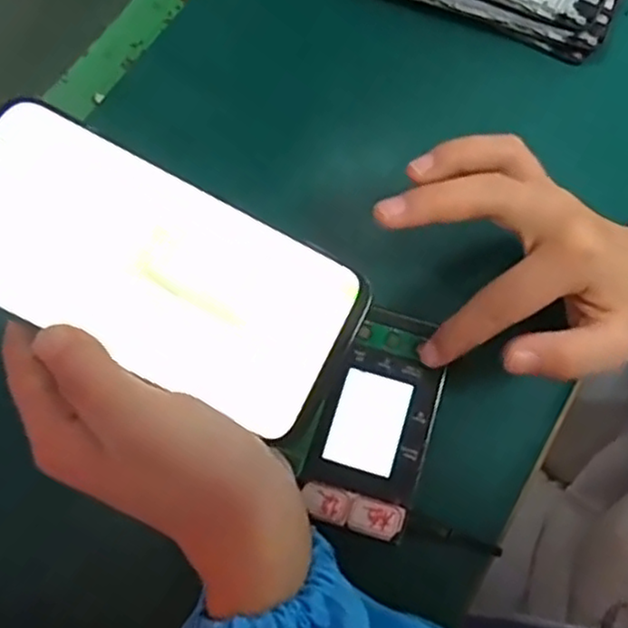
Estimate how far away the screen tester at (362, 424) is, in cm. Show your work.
Endpoints: (405, 317), (338, 529)
Actual size ≈ 10.1 cm
Size in pixels = √((405 - 338)² + (529 - 317)²) = 222 px
Focal length ≈ 670 px
Distance = focal length × actual size / size in pixels = 670 × 10.1 / 222 = 30.5 cm
